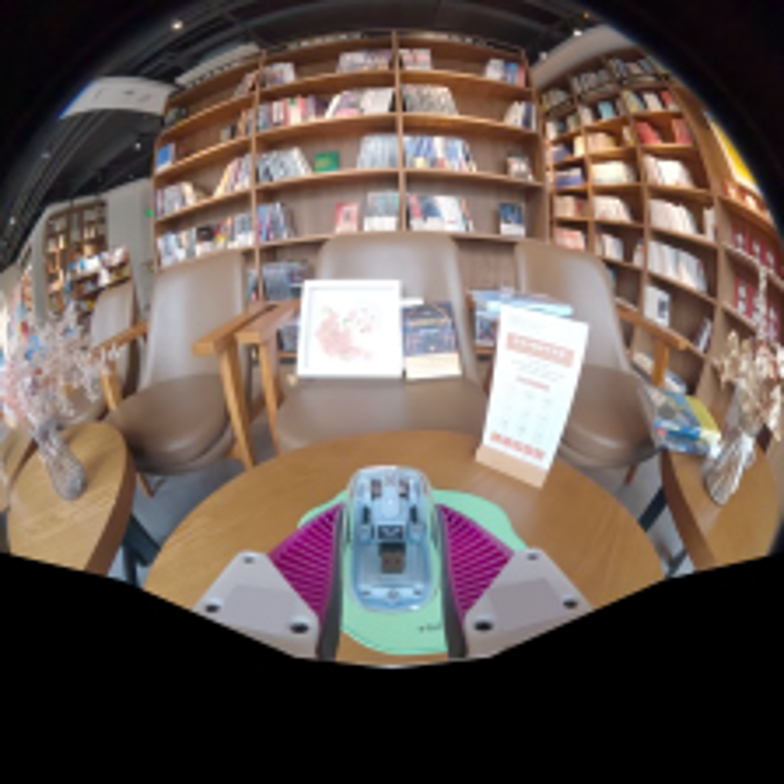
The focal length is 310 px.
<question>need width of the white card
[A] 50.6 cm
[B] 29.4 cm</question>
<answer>B</answer>
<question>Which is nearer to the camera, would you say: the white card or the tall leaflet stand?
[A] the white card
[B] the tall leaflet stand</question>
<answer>B</answer>
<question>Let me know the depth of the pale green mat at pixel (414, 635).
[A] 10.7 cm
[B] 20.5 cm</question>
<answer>B</answer>
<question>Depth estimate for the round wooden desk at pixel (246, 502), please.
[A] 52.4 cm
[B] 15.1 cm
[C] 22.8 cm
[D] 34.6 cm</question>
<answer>D</answer>
